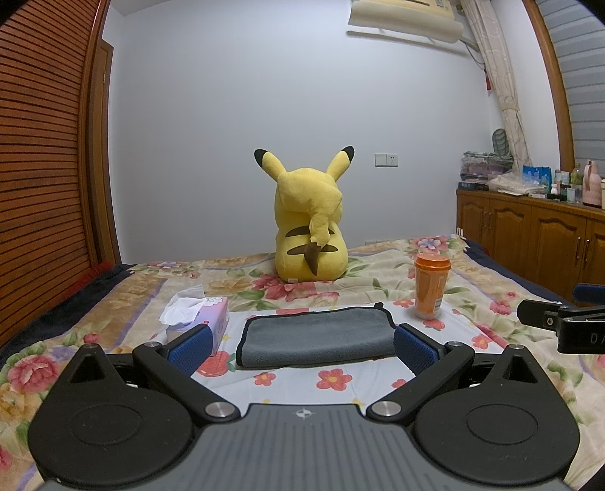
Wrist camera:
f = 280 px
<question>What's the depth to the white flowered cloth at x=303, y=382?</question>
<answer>40.6 cm</answer>
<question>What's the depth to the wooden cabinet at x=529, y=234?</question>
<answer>118.5 cm</answer>
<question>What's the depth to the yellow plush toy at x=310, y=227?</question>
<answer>82.5 cm</answer>
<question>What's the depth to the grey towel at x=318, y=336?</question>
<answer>51.0 cm</answer>
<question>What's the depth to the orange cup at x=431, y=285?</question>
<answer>54.6 cm</answer>
